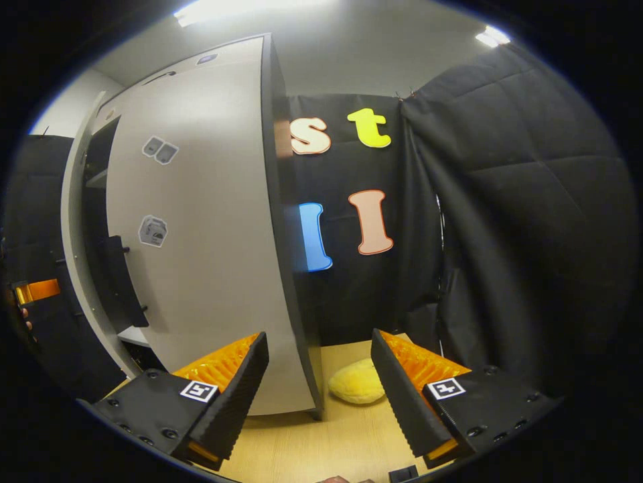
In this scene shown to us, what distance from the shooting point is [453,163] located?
68.4 cm

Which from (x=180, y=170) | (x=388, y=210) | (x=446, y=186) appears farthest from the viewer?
(x=388, y=210)

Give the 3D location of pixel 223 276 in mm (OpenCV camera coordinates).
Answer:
(-128, 51, 256)

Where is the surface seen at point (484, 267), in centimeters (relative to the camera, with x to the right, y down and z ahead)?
(58.9, 10.3, 60.8)

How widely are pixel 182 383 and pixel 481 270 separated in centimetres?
86.0

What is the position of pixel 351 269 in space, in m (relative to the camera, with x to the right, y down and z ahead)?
(0.134, 0.138, 0.931)

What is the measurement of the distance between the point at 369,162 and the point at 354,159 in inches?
2.80

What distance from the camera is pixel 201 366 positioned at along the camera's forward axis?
0.084m

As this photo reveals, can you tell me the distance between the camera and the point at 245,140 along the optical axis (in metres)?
0.241

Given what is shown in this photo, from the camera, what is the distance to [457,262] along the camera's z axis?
2.635ft

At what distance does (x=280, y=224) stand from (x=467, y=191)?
29.56 inches

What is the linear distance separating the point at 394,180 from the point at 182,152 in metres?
0.906

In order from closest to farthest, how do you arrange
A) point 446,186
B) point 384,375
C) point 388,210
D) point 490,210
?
point 384,375, point 490,210, point 446,186, point 388,210

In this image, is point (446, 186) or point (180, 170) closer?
point (180, 170)

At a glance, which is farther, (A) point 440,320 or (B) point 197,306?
(A) point 440,320

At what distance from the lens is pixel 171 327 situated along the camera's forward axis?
0.807 feet

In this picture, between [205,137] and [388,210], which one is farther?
[388,210]

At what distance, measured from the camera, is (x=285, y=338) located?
0.284 meters

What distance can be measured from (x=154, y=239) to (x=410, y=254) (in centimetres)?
96.9

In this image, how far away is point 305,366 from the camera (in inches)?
11.71

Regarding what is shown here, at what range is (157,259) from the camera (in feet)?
0.757

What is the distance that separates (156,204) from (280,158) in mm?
190

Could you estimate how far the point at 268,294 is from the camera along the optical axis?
0.888 feet
